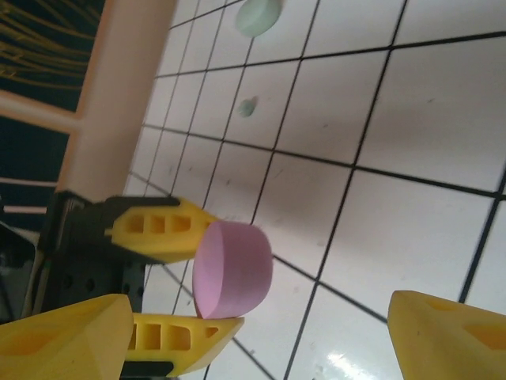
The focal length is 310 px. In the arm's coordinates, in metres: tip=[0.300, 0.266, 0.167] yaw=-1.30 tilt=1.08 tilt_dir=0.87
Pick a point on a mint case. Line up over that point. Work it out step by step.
Mint case: at (258, 16)
Going straight down, the gripper lands at: (442, 304)
Offset right in the image ≈ -0.117 m
Offset up in the image ≈ 0.315 m
Image right, in the arm's axes = (cos(yaw), sin(yaw)) = (cos(-1.30), sin(-1.30)) = (0.267, -0.964)
Image up, in the arm's axes = (-sin(yaw), cos(yaw)) = (0.964, 0.267)
Move = offset right · image right + offset up · image up = -0.117 · (0.267, -0.964) + 0.315 · (0.964, 0.267) = (0.272, 0.197) m
Target = tip + move = (0.300, 0.266) + (0.272, 0.197) = (0.572, 0.463) m
Length of the move = √(0.272² + 0.197²) = 0.336 m
Lined up to begin with (within 0.02 m)? 0.336 ≥ 0.02, so no
